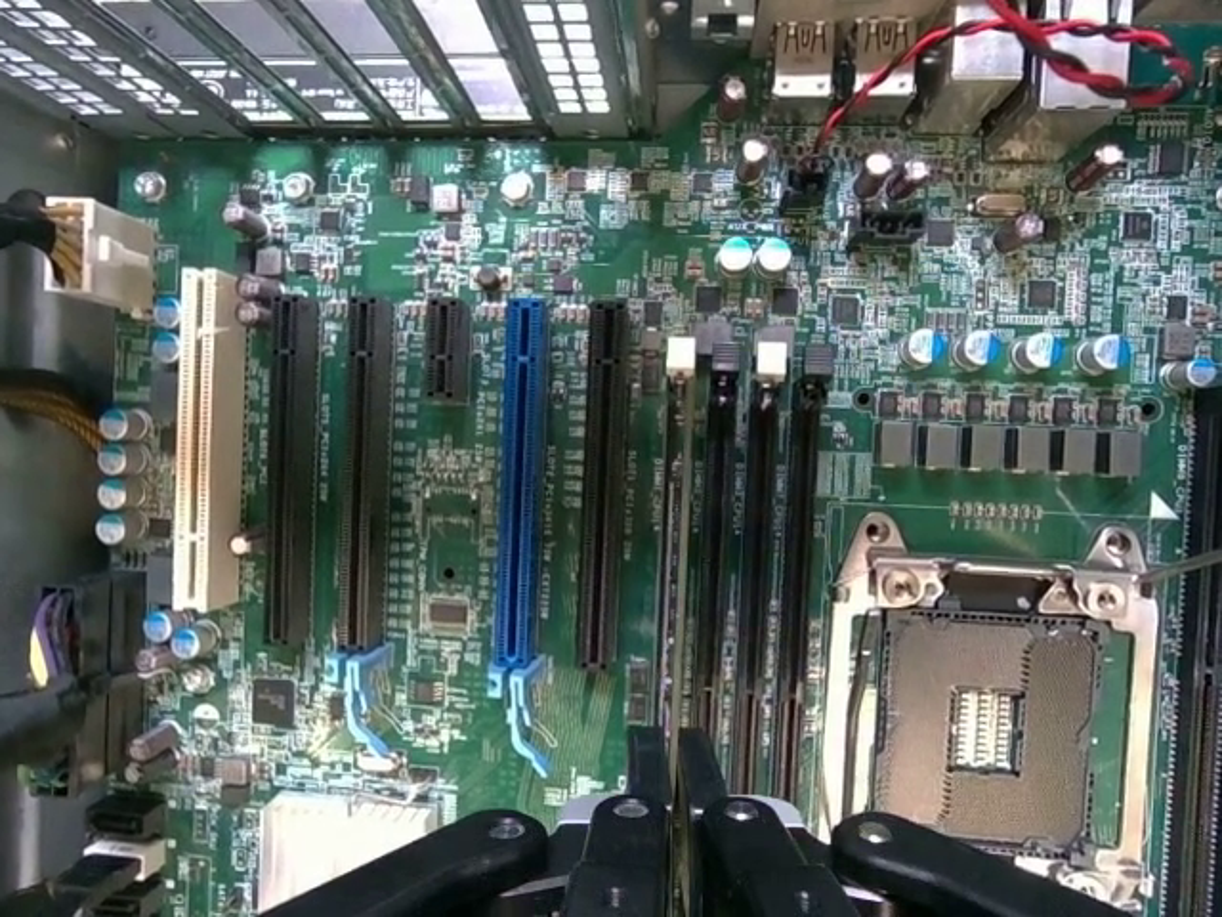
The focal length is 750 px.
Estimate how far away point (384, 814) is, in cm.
19.3
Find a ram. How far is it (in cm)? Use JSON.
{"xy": [678, 575], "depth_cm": 18.8}
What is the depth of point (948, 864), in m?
0.085
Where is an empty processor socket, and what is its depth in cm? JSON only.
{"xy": [993, 709], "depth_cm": 18.3}
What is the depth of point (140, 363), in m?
0.202
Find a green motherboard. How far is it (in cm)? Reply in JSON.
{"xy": [457, 554], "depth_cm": 19.6}
